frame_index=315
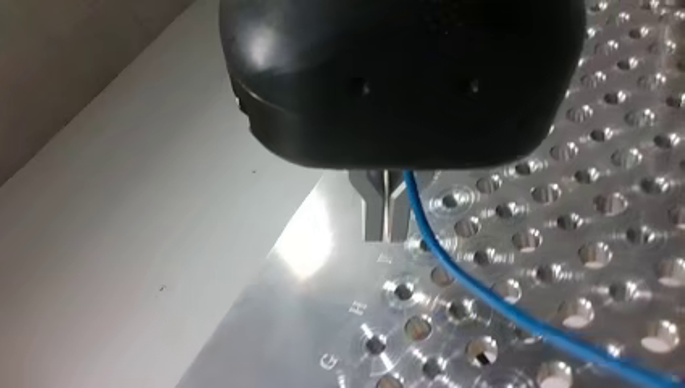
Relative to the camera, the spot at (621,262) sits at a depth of 0.14 m.
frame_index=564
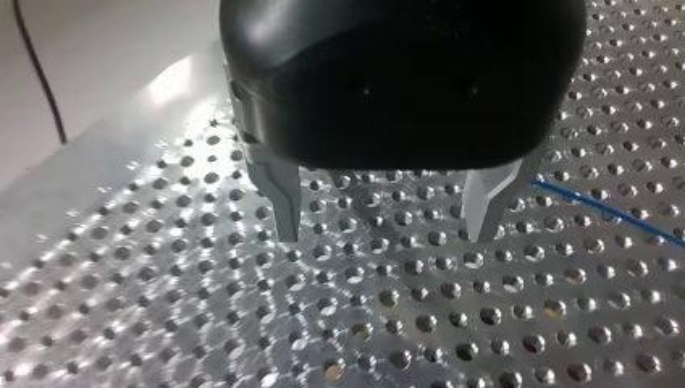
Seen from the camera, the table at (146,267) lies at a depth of 0.24 m.
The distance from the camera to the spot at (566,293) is 0.22 m.
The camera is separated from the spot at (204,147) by 0.28 m.
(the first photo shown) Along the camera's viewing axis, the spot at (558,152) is 0.18 m out.
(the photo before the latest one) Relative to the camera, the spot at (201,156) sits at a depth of 1.56 m.
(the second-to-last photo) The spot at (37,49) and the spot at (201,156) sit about 1.06 m from each other.
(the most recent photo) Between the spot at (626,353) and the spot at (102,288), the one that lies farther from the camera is the spot at (102,288).
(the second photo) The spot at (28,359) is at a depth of 0.22 m.
